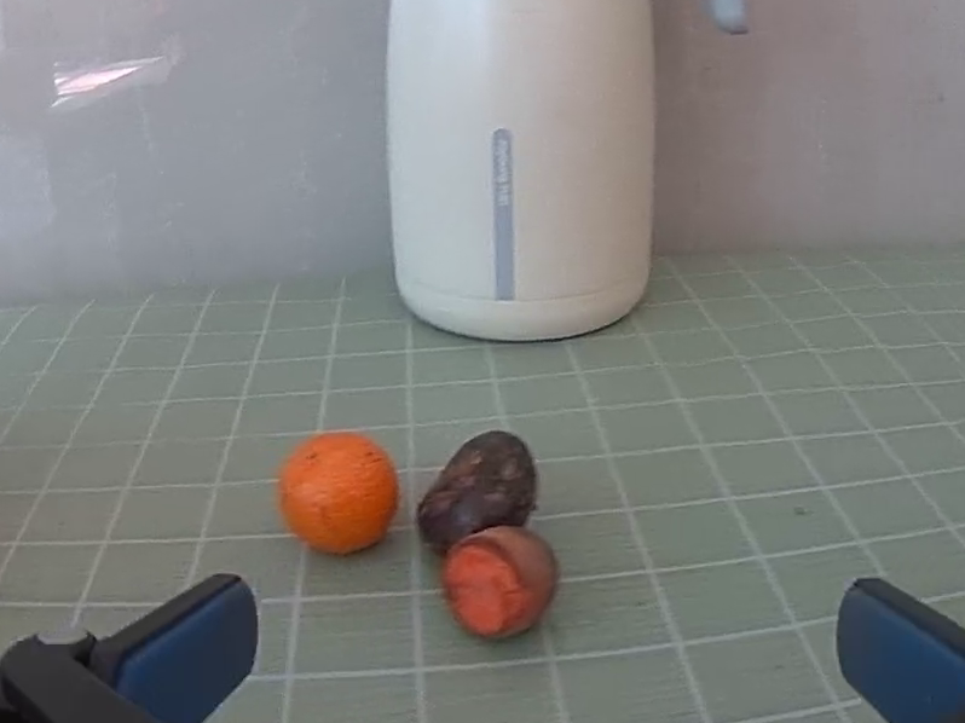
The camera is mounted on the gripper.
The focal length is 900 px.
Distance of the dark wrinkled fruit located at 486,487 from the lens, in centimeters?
Approximately 27 cm
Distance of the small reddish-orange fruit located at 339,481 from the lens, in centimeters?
Approximately 27 cm
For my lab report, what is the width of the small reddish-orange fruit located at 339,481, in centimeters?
Approximately 4 cm
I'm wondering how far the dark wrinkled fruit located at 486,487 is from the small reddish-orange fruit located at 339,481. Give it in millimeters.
Approximately 46 mm
